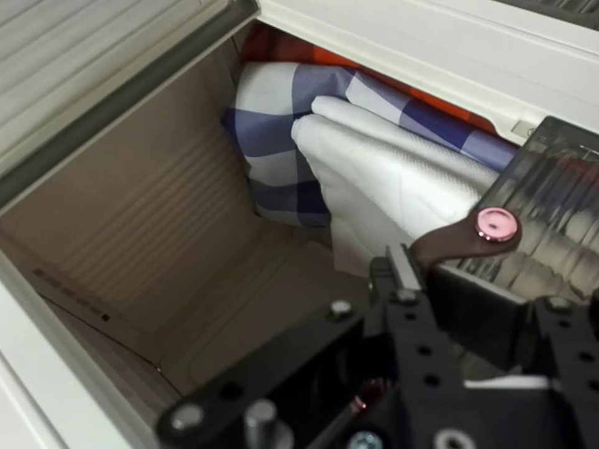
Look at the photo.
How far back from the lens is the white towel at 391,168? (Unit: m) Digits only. 0.269
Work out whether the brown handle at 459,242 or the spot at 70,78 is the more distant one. spot at 70,78
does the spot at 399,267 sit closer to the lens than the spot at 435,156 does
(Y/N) Y
